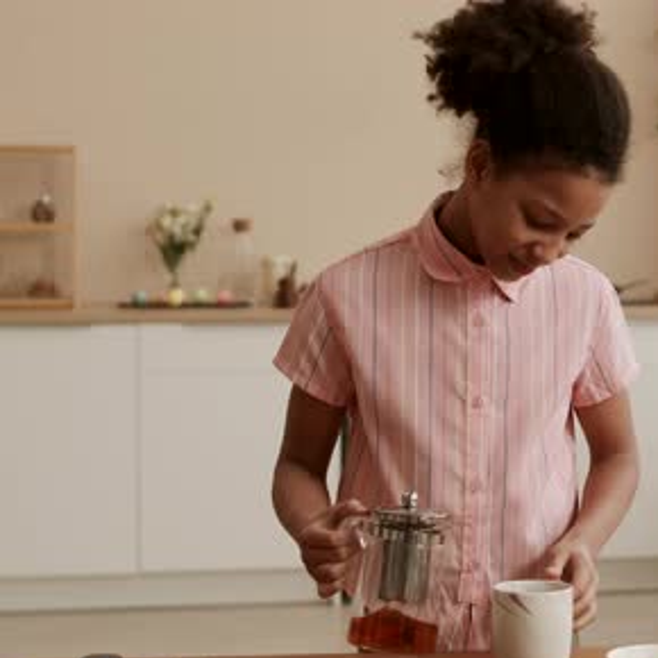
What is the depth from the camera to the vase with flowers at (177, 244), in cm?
780.0
